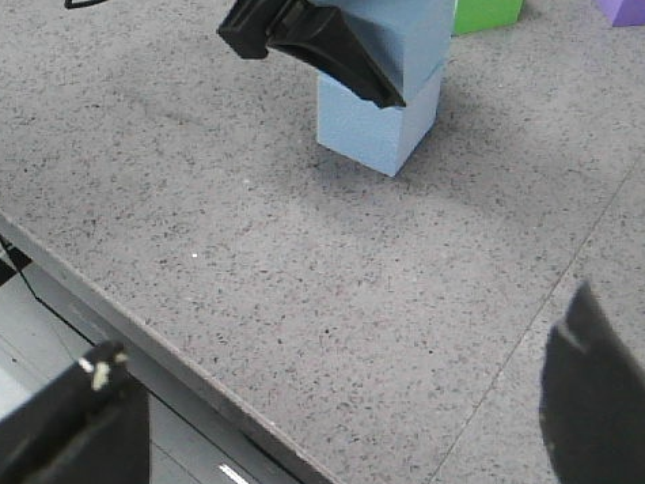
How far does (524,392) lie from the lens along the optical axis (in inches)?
13.89

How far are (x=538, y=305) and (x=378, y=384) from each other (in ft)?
0.344

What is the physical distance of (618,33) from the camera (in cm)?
52.7

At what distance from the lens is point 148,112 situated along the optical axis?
1.515 ft

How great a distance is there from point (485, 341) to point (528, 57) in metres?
0.250

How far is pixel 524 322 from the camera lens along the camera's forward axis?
376 millimetres

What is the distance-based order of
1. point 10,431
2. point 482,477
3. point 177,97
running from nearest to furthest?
point 10,431 → point 482,477 → point 177,97

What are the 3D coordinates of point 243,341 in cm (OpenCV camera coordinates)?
(-4.2, 5.3, 36.4)

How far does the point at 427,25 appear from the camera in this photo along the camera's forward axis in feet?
1.158

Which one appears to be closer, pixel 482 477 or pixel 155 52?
pixel 482 477

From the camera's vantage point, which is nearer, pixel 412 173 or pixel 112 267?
pixel 112 267

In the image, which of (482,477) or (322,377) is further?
(322,377)

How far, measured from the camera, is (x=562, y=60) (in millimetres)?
507

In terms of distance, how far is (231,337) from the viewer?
365mm

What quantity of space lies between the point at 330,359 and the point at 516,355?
10.0 cm

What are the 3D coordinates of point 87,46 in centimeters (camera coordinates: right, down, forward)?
(-17.7, -14.7, 50.0)

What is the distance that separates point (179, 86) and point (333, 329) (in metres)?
0.222

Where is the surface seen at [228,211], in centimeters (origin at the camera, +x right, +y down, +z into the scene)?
(-5.8, -1.9, 41.4)

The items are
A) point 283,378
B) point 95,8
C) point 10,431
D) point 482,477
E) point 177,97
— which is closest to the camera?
point 10,431

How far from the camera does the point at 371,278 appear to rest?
1.278 feet

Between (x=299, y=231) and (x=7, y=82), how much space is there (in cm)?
24.5

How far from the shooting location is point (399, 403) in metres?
0.347
